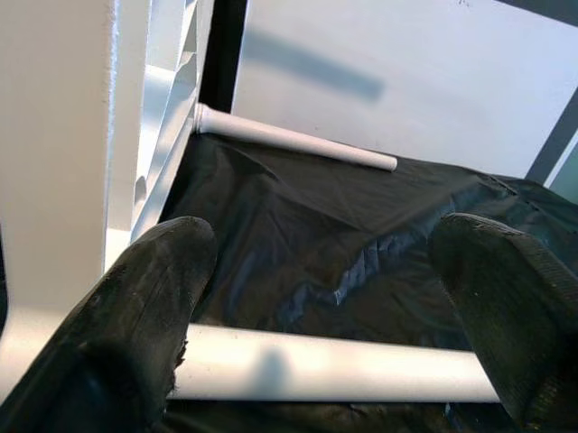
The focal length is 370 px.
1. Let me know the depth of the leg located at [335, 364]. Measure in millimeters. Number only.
225
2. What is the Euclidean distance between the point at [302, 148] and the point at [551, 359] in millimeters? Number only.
590
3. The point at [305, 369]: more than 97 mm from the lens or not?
Yes
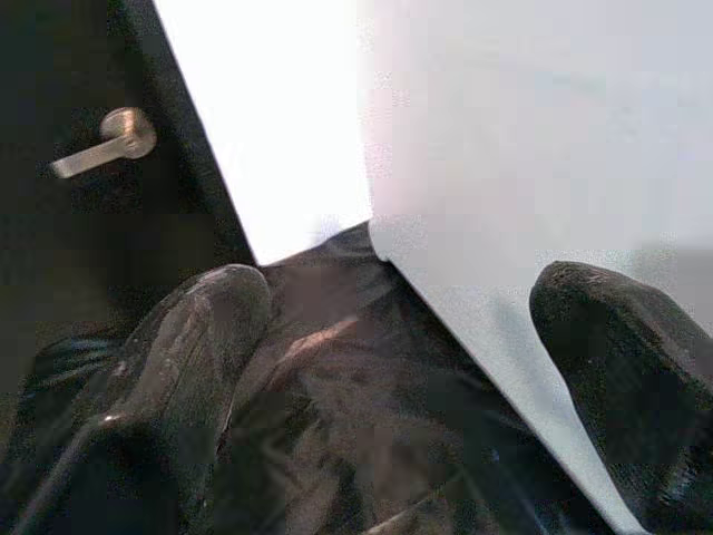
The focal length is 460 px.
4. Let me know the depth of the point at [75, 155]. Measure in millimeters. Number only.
582
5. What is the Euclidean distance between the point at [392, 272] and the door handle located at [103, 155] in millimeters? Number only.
411
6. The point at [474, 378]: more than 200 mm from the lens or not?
Yes
